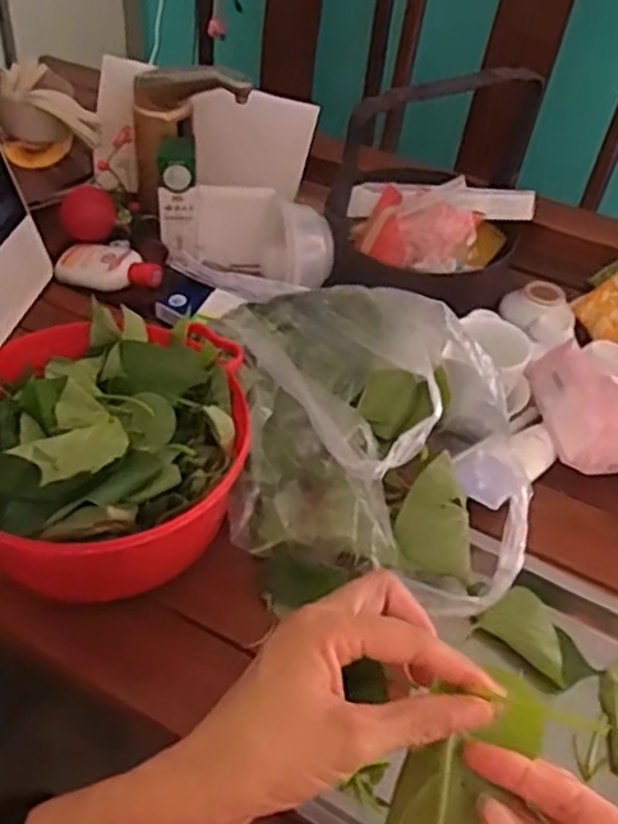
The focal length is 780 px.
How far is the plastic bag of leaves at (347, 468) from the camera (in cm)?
58.4
